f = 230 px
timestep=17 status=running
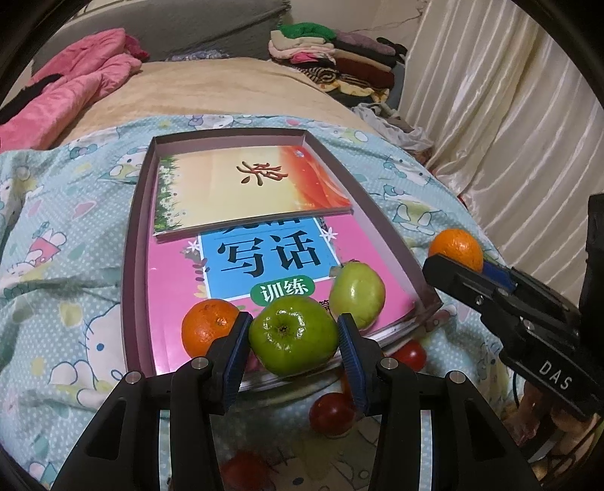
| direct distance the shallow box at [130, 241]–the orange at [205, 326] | 97 mm |
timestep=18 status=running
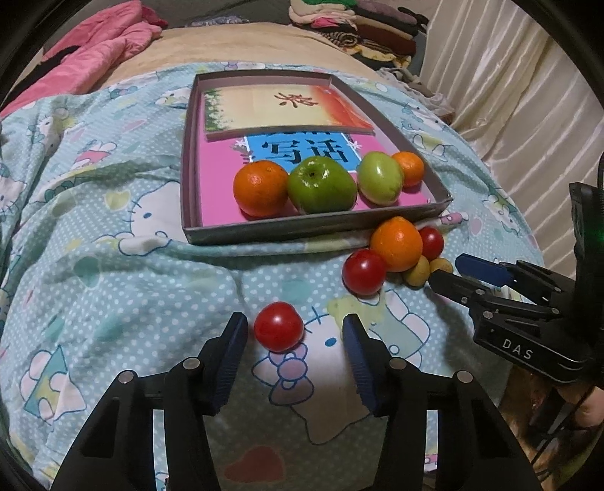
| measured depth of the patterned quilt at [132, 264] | 121 mm |
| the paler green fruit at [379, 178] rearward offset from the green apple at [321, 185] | 37 mm |
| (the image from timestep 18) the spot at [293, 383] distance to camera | 122 mm |
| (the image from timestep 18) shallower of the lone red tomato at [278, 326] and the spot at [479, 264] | the lone red tomato at [278, 326] |
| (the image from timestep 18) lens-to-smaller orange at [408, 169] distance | 194 mm |
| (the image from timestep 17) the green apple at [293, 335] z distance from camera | 97 mm |
